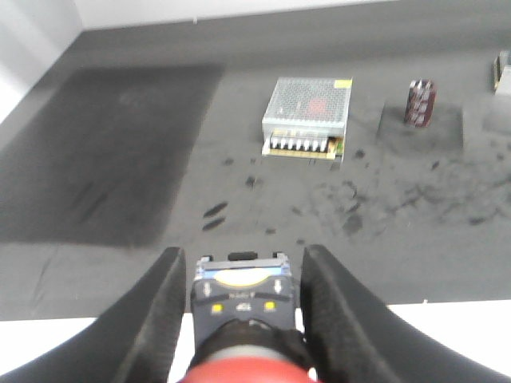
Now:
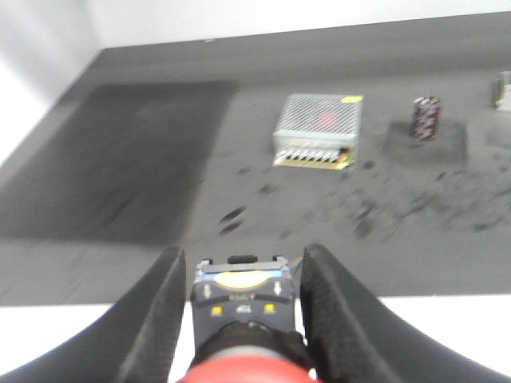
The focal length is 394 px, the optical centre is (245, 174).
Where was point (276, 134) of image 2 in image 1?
[263, 121]
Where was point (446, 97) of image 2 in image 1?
[442, 80]
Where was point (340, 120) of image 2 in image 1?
[329, 106]
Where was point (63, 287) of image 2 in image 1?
[34, 291]
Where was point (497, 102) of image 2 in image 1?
[496, 85]
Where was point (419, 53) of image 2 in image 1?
[414, 32]
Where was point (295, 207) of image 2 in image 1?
[281, 201]
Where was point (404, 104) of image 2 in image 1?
[397, 88]
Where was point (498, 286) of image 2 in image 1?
[495, 286]
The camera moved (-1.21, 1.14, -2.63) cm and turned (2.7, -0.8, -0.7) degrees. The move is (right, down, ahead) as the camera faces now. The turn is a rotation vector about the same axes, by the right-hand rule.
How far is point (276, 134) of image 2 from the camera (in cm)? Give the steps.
Same point in image 1: (263, 121)
Lens distortion: small
Without the rotation = (263, 121) rotated by (-2.7, 0.8, 0.7) degrees = (269, 140)
Disparity in x = 269 - 276 = -7 px, too small to triangulate
Estimated depth ≈ 49.9 cm
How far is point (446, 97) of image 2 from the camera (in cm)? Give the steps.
Same point in image 1: (442, 80)
Lens distortion: small
Without the rotation = (442, 80) rotated by (-2.7, 0.8, 0.7) degrees = (448, 101)
Disparity in y = 101 - 97 = 4 px, too small to triangulate
Estimated depth ≈ 60.1 cm
